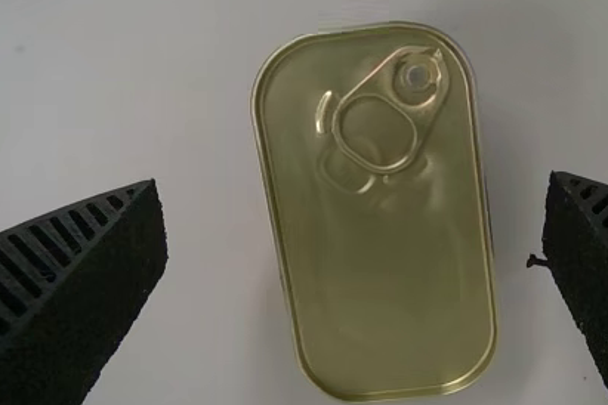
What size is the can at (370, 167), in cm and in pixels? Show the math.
Real size ≈ 10.1 cm
Edge pixels: (355, 28), (396, 398)
Apparent size = √((396 - 355)² + (398 - 28)²) = 372 px
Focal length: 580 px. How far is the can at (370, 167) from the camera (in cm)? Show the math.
Depth = focal length × real size / apparent size = 580 × 10.1 / 372 = 15.7 cm
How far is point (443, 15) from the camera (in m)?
0.191
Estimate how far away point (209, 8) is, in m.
0.190
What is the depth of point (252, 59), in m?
0.193
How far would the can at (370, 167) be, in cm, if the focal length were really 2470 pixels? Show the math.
Depth = focal length × real size / apparent size = 2470 × 10.1 / 372 = 67.1 cm
